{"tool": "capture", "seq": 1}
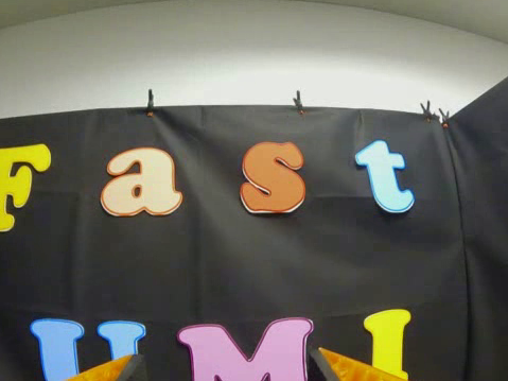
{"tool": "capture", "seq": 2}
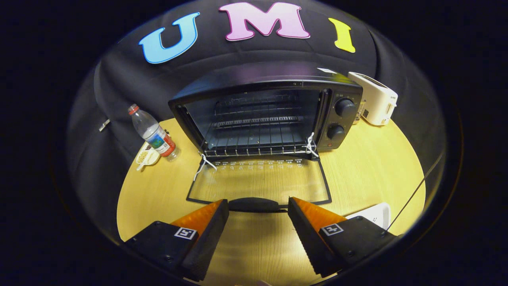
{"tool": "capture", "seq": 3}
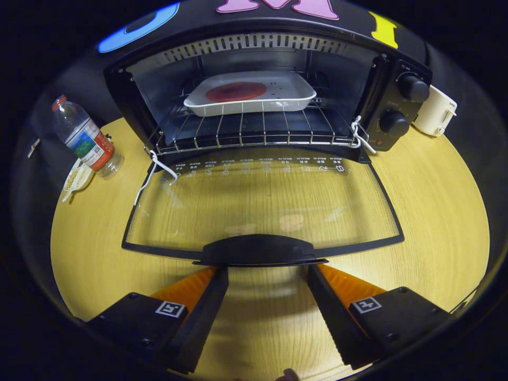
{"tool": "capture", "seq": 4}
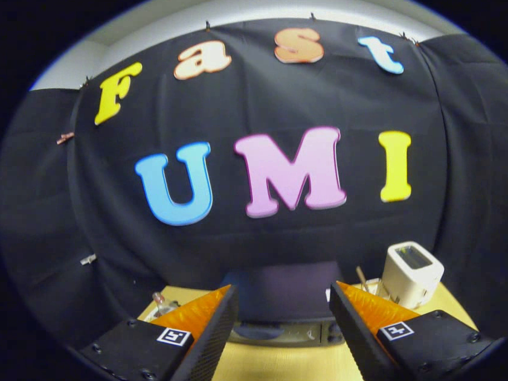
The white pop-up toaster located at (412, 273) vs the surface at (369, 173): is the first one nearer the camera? Yes
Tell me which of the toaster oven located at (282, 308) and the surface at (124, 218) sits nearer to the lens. toaster oven located at (282, 308)
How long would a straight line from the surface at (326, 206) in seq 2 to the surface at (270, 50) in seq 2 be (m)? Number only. 0.621
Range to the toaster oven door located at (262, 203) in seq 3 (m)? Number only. 0.177
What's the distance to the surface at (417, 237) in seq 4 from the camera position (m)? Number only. 0.617
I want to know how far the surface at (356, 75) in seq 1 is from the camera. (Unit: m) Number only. 1.501
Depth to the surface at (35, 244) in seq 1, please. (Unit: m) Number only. 0.744
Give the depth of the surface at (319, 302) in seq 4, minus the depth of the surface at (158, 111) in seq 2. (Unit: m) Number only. -0.167
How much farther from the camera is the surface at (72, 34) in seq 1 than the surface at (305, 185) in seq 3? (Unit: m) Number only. 1.277
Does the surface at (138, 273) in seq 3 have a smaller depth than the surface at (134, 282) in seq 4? Yes
